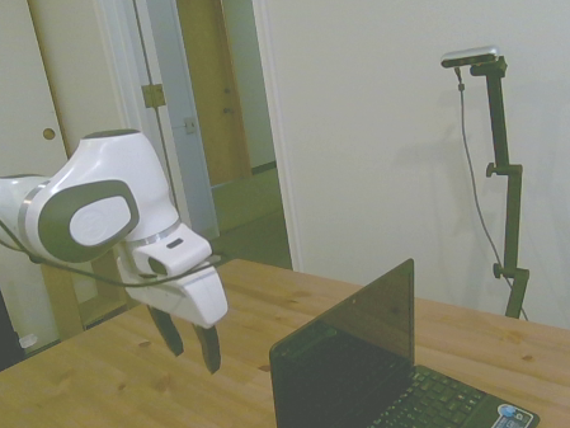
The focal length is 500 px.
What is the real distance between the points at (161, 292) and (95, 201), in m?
0.183
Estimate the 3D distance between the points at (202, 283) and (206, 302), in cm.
2.4
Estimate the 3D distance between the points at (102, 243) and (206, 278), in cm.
13.2
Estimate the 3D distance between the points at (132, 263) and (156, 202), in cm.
8.6
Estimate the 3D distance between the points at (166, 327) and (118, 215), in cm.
24.6
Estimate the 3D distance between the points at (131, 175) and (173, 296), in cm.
17.0
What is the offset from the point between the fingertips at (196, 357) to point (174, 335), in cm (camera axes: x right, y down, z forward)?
-3.6, -2.7, 1.6
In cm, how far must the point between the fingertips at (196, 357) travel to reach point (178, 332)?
5.0
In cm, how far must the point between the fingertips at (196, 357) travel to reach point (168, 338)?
5.1
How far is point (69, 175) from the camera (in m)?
0.549
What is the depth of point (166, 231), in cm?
62.9
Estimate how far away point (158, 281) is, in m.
0.670
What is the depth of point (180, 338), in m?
0.758
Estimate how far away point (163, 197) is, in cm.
62.5
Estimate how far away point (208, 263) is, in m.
0.629
